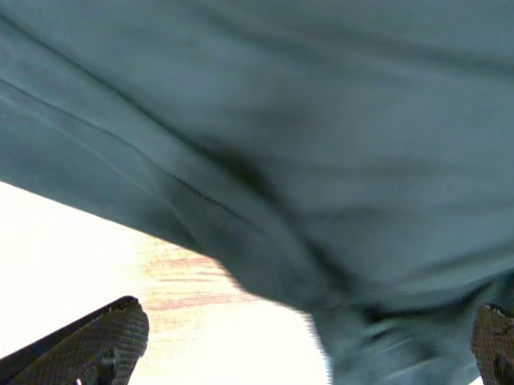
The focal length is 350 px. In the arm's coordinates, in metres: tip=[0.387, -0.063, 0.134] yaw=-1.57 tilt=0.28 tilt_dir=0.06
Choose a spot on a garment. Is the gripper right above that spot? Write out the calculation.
Garment: pixel (386, 149)
Where the gripper would land: (312, 205)
Gap right in the image ~ 0.048 m
Gap up in the image ~ 0.039 m
Image right, in the arm's axes = (cos(yaw), sin(yaw)) = (cos(-1.57), sin(-1.57)) = (0.001, -1.000)
Image up, in the arm's axes = (-sin(yaw), cos(yaw)) = (1.000, 0.001)
Move = gap right * image right + gap up * image up = 0.048 * (0.001, -1.000) + 0.039 * (1.000, 0.001) = (0.039, -0.048) m
Target = tip + move = (0.387, -0.063) + (0.039, -0.048) = (0.426, -0.111) m
Length of the move = sqrt(0.039**2 + (-0.048)**2) = 0.062 m
Lined up (within 0.02 m)? 0.062 >= 0.02, so no
